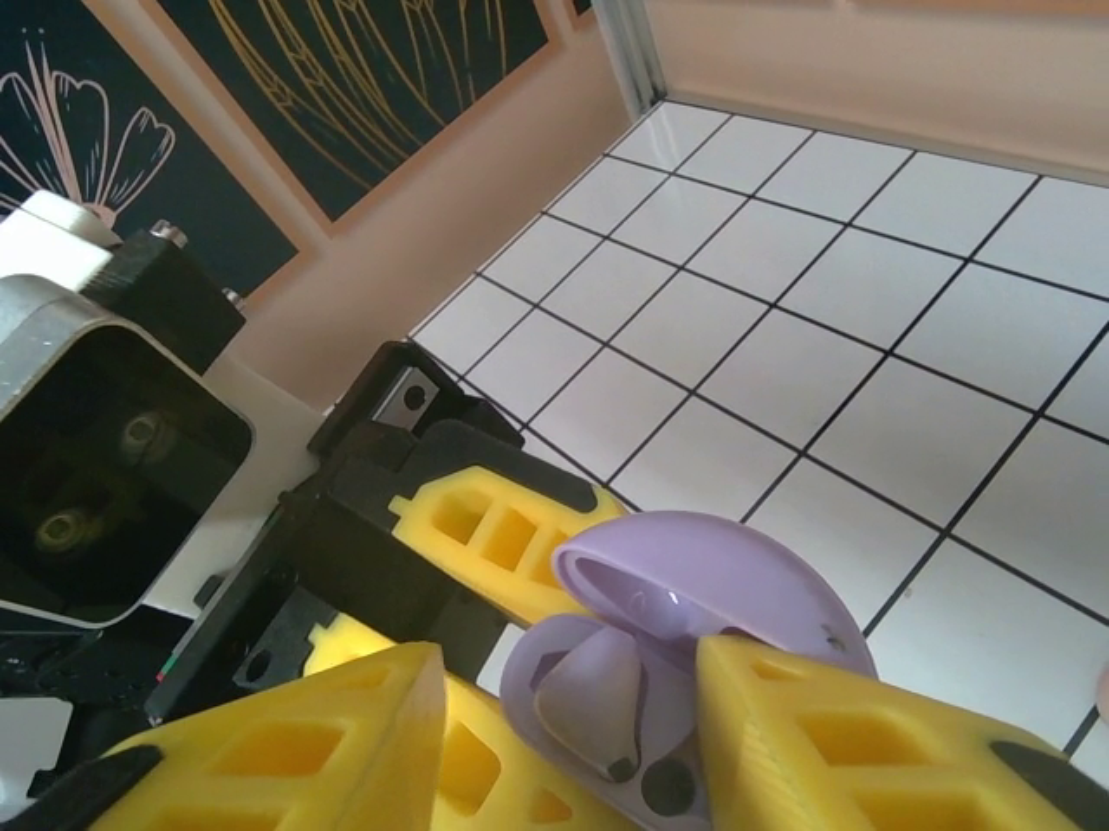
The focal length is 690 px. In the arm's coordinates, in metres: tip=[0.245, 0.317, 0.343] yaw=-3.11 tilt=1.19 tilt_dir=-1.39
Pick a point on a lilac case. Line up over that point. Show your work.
Lilac case: at (671, 579)
Going straight down, the gripper lands at: (569, 675)
Gap right in the picture ≈ 0.017 m
Gap up in the picture ≈ 0.007 m
Picture right, in the arm's axes = (cos(yaw), sin(yaw)) = (cos(-3.11), sin(-3.11)) = (-1.000, -0.032)
Picture up, in the arm's axes = (-sin(yaw), cos(yaw)) = (0.032, -1.000)
Move = gap right × picture right + gap up × picture up = 0.017 × (-1.000, -0.032) + 0.007 × (0.032, -1.000) = (-0.017, -0.008) m
Goal = tip + move = (0.245, 0.317) + (-0.017, -0.008) = (0.228, 0.309) m
Distance to move = √((-0.017)² + (-0.008)²) = 0.019 m
Lined up before the move (within 0.02 m)? 0.019 < 0.02, so yes
